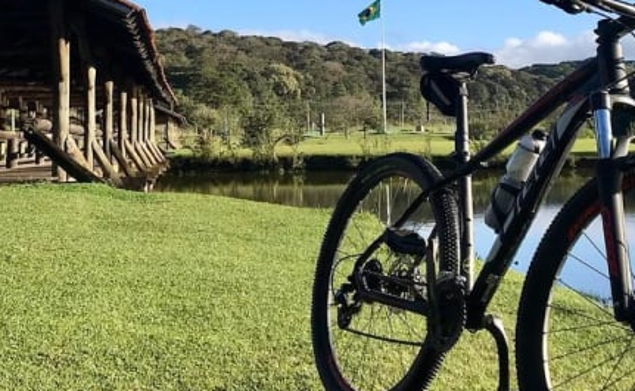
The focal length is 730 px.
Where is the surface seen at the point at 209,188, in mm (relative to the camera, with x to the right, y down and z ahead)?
(-4119, -274, 28549)

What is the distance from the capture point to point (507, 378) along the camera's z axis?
215 cm

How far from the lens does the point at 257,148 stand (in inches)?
1449

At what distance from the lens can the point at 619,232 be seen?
180 centimetres

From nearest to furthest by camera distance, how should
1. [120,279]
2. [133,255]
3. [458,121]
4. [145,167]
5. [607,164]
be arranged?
[607,164] → [458,121] → [120,279] → [133,255] → [145,167]

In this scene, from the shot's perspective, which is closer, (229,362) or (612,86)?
(612,86)

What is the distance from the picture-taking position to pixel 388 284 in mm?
2786

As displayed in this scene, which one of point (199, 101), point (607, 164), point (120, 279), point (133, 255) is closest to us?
point (607, 164)

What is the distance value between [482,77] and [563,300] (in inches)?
130

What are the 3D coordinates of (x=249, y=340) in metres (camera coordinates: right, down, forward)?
(-0.36, 0.77, 3.93)

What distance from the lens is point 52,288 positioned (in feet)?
16.5

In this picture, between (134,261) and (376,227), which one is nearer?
(376,227)

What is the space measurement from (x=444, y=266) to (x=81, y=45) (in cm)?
1106

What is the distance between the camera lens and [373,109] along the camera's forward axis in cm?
6068

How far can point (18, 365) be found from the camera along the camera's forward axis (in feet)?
11.2

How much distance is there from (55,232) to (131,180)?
8.58 meters

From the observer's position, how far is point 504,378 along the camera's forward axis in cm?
215

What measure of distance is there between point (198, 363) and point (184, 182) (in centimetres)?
2784

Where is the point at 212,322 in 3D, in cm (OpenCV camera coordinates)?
(-61, 74, 429)

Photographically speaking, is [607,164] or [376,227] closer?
[607,164]

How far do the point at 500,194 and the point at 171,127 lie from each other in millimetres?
48268

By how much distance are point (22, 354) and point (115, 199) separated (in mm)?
7467

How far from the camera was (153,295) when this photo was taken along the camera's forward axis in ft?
16.3
